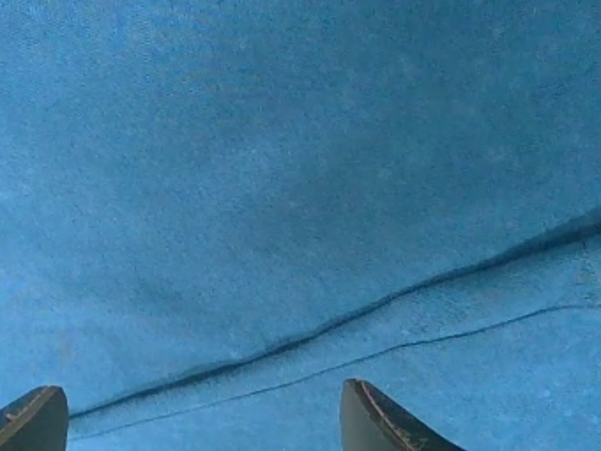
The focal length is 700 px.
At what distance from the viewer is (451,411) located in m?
0.21

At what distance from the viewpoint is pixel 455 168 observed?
17.7 centimetres

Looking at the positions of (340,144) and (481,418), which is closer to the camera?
(340,144)

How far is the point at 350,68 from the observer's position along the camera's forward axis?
17.0cm

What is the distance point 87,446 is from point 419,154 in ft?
0.52

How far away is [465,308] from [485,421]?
41 mm

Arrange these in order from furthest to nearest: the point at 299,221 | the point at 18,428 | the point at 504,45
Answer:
the point at 299,221 > the point at 504,45 > the point at 18,428

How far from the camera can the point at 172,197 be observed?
194 mm

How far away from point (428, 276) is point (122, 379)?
107 mm

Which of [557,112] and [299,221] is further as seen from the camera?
[299,221]

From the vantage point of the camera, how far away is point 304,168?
0.18 metres

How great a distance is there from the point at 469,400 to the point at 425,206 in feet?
0.21

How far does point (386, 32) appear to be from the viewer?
165 mm

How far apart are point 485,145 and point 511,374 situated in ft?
0.22

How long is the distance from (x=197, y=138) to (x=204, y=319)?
0.06 meters

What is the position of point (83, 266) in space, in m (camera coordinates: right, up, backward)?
(-0.066, -0.012, -0.209)

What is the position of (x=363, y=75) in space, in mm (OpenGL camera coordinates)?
(14, 35, -170)

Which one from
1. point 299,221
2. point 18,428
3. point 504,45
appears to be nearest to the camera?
point 18,428

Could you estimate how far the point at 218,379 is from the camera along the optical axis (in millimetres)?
219

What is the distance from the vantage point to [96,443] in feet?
0.80

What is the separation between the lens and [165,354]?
0.22 meters

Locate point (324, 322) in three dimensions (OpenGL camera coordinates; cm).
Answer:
(0.7, -2.9, -20.4)
